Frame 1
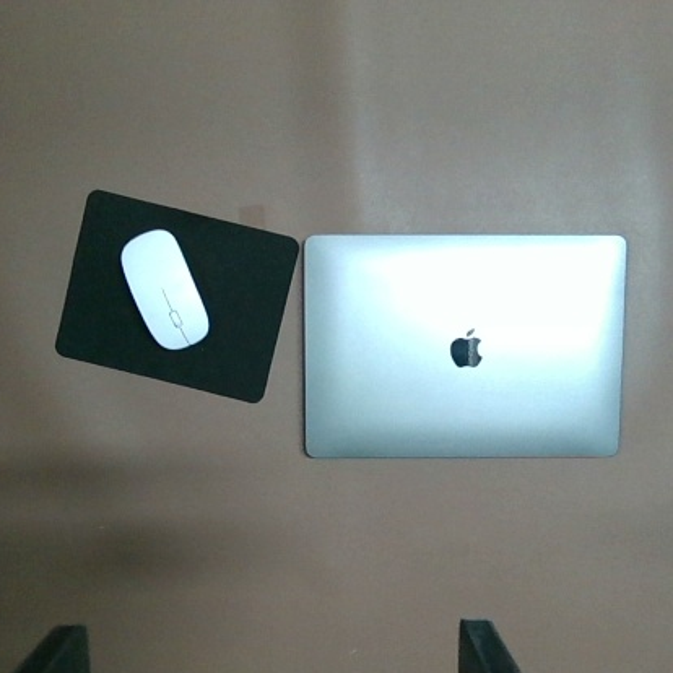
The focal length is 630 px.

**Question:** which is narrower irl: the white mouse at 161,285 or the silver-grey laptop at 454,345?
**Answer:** white mouse

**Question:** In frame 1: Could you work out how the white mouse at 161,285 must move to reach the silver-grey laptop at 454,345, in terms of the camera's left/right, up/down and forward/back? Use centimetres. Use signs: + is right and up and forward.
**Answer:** +27.3, -5.4, +1.7

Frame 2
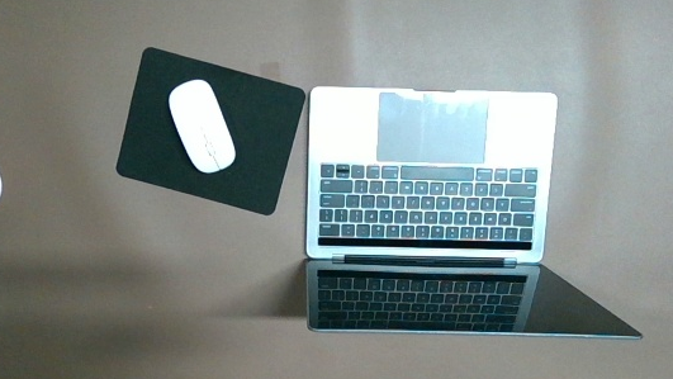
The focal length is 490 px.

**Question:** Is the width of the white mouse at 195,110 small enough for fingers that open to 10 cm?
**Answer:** yes

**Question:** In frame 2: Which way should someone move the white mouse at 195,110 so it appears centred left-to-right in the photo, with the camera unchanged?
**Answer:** right

